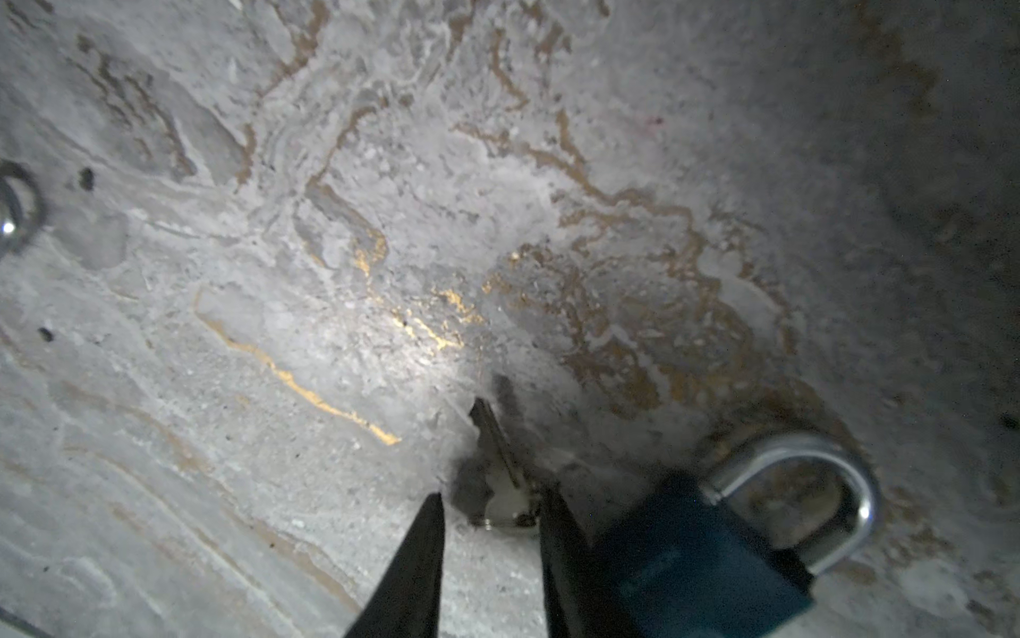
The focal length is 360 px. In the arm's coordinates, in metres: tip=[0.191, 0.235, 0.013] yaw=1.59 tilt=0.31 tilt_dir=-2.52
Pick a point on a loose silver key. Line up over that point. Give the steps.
Loose silver key: pixel (500, 476)
Going straight down, the gripper lands at: (490, 505)
Error right in the picture ≈ 0.003 m
Error up in the picture ≈ 0.009 m
Picture right, in the arm's axes = (cos(yaw), sin(yaw)) = (cos(1.59), sin(1.59)) = (-0.019, 1.000)
Picture up, in the arm's axes = (-sin(yaw), cos(yaw)) = (-1.000, -0.019)
Move = error right * picture right + error up * picture up = 0.003 * (-0.019, 1.000) + 0.009 * (-1.000, -0.019) = (-0.009, 0.003) m
Goal = tip + move = (0.191, 0.235) + (-0.009, 0.003) = (0.182, 0.238) m
Distance to move = sqrt((-0.009)^2 + 0.003^2) = 0.009 m
Lined up to begin with (within 0.02 m)? 0.009 < 0.02, so yes
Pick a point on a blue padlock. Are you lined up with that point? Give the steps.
Blue padlock: pixel (702, 551)
Going straight down, the gripper lands at: (490, 505)
Error right in the picture ≈ 0.050 m
Error up in the picture ≈ 0.003 m
Picture right, in the arm's axes = (cos(yaw), sin(yaw)) = (cos(1.59), sin(1.59)) = (-0.019, 1.000)
Picture up, in the arm's axes = (-sin(yaw), cos(yaw)) = (-1.000, -0.019)
Move = error right * picture right + error up * picture up = 0.050 * (-0.019, 1.000) + 0.003 * (-1.000, -0.019) = (-0.004, 0.050) m
Goal = tip + move = (0.191, 0.235) + (-0.004, 0.050) = (0.187, 0.285) m
Distance to move = sqrt((-0.004)^2 + 0.050^2) = 0.050 m
Lined up (within 0.02 m)? 0.050 >= 0.02, so no
